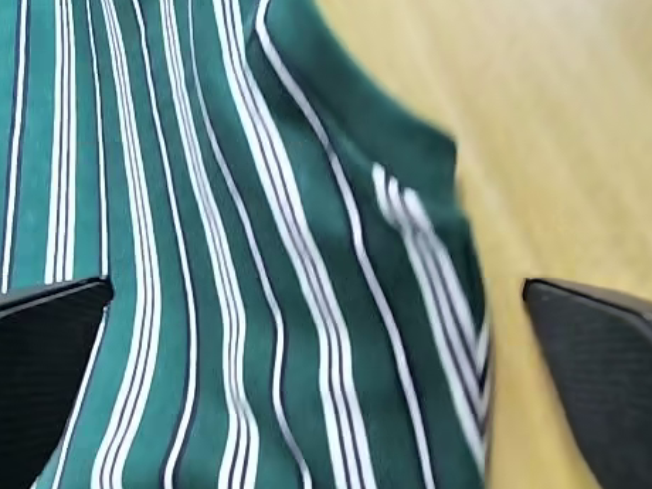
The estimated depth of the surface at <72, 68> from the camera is 19.6 cm.
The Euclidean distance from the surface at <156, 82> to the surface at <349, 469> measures 15.3 cm.
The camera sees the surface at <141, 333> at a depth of 15.0 cm.
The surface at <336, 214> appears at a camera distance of 11.3 cm.
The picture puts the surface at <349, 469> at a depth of 10.5 cm.
